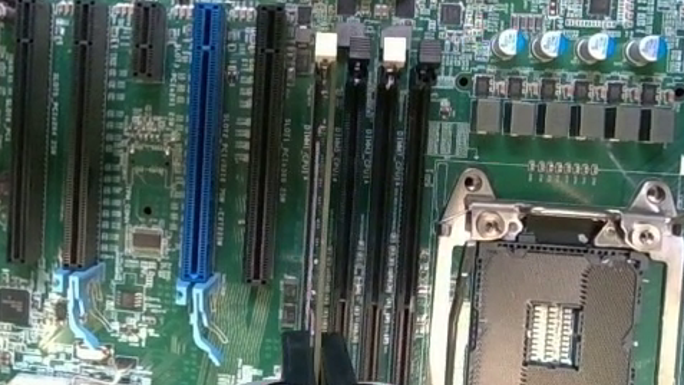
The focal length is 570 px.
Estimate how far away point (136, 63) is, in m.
0.18
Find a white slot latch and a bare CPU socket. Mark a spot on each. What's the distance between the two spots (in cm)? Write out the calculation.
White slot latch: pixel (324, 46), depth ≈ 16.9 cm
Bare CPU socket: pixel (549, 316), depth ≈ 18.1 cm
Gap across the image ≈ 11.3 cm
Depth gap = 18.1 - 16.9 = 1.2 cm
Straight-line distance = √(gap across the image² + depth gap²) = √(11.3² + 1.2²) = 11.4 cm
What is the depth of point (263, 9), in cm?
18.1
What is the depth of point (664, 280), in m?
0.18
